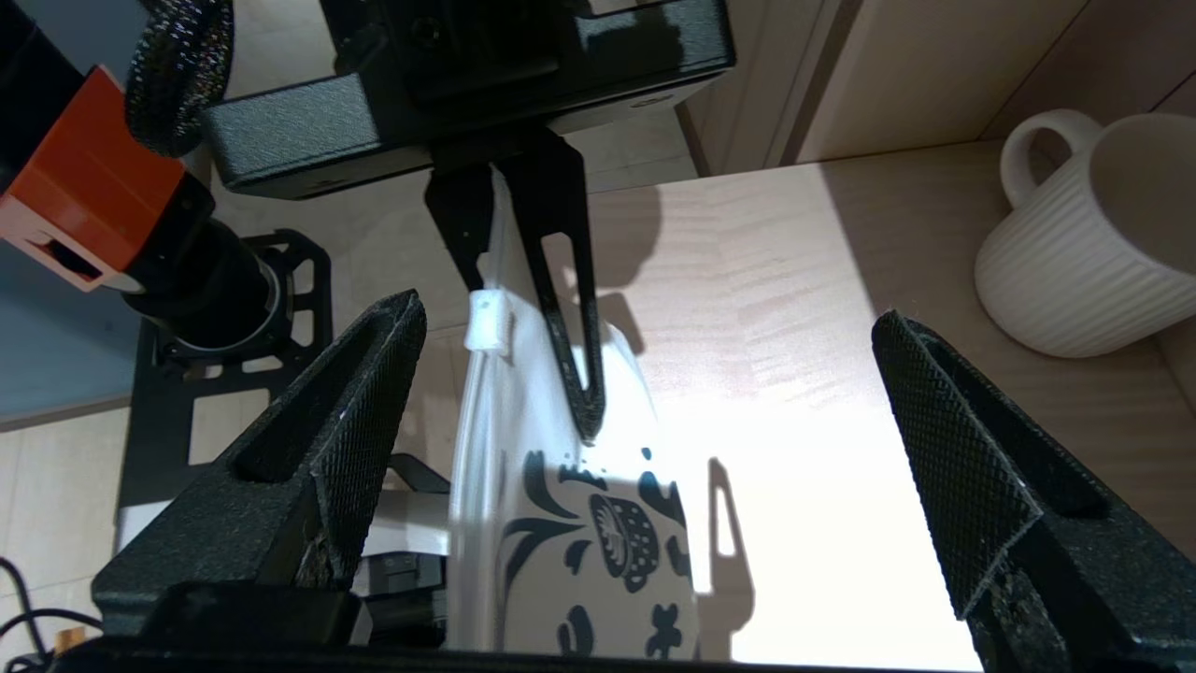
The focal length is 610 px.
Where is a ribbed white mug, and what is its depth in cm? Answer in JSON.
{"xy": [1093, 252], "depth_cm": 27.4}
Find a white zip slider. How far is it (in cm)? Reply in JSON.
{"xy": [488, 322], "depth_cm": 12.4}
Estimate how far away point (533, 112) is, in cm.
14.6
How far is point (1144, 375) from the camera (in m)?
0.333
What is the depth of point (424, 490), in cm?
84.5
